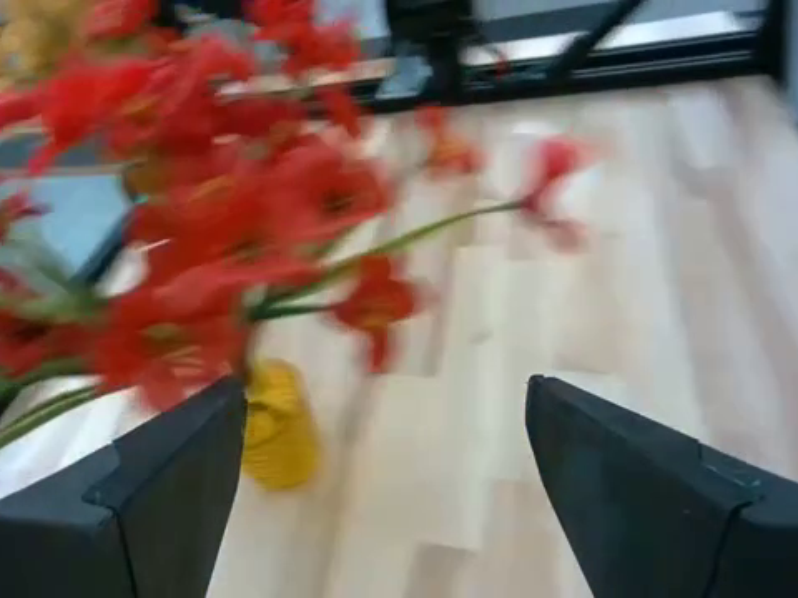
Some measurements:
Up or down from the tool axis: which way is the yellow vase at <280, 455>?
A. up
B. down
B.
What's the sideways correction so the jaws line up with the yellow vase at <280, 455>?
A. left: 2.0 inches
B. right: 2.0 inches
A.
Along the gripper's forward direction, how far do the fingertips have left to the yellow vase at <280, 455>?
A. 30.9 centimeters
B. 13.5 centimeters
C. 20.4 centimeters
C.
